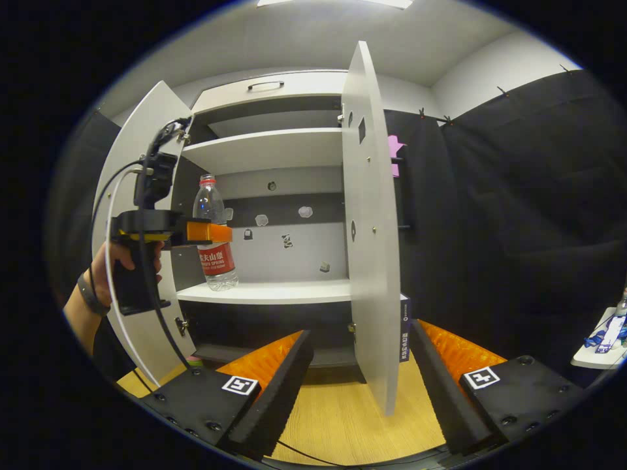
**Depth estimate for the white cabinet shelf near (274, 292), please. Tell me briefly.**
Roughly 0.573 metres from the viewpoint.

**i need the depth for the point at (281, 241)
Tell me briefly.**
Depth: 0.801 metres.

**From where this photo was taken, how far away is the point at (390, 252)? Tell me briefly.**
Roughly 0.224 metres from the viewpoint.

**i need the depth for the point at (507, 311)
Tell me briefly.**
Looks like 0.668 metres.

**Now find how far the white cabinet shelf near (274, 292) is from the point at (507, 311). Tell me briefly.**
approx 1.144 metres

**What is the direct line distance between the point at (420, 287) and the point at (491, 217)? Tell me briefly.**
Straight line: 0.606 metres.

